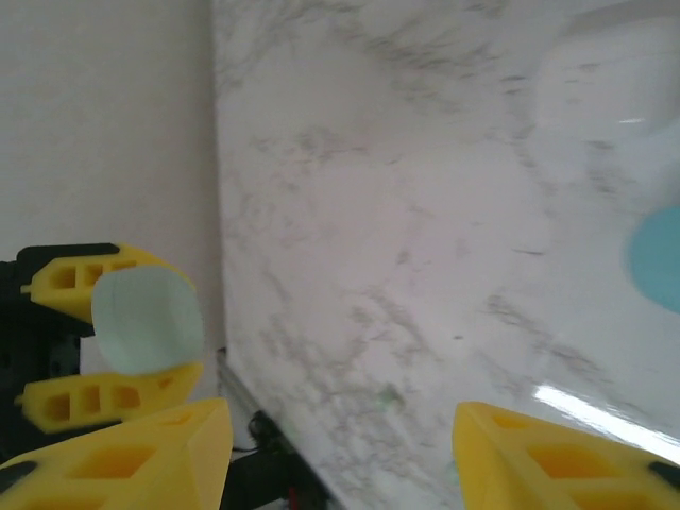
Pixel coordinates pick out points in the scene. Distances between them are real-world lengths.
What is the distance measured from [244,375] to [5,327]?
0.520 meters

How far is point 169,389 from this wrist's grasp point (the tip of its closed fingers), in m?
0.106

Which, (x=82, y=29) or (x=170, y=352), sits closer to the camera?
(x=170, y=352)

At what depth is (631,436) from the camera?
18.8 cm

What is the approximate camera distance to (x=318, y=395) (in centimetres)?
45.5

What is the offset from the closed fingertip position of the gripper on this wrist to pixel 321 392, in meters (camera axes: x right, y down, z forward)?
(-0.020, 0.108, 0.355)

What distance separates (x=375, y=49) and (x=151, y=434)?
31.3 cm

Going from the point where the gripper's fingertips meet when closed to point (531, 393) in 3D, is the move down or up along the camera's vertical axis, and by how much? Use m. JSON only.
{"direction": "down", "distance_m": 0.039}

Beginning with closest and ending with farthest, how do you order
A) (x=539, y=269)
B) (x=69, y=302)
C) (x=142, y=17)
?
(x=69, y=302) → (x=539, y=269) → (x=142, y=17)

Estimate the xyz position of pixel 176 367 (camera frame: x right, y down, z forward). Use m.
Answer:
(-0.066, 0.044, 0.168)

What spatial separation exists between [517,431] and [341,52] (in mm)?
348

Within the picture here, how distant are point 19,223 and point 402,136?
591 millimetres

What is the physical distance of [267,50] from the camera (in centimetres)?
48.0

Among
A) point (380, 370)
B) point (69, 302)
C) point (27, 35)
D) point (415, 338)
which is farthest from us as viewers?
point (27, 35)

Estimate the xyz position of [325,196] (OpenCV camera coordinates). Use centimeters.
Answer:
(-1.4, -5.9, 39.9)

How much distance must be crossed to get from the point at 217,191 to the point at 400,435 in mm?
560

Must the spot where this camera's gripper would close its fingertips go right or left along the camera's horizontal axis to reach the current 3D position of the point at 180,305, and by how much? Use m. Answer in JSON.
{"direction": "left", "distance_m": 0.060}

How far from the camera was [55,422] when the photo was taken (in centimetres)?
15.6

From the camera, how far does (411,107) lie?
28.9 cm

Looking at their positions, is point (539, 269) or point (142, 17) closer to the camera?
point (539, 269)

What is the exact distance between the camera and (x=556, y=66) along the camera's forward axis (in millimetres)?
179

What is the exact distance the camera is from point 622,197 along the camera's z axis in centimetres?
18.2

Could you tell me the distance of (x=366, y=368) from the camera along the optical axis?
0.369 m

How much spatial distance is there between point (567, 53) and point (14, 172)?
0.695 meters

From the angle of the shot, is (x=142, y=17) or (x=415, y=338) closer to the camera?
(x=415, y=338)

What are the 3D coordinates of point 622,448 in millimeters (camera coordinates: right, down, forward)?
(46, 31, 68)

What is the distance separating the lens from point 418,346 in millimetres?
308
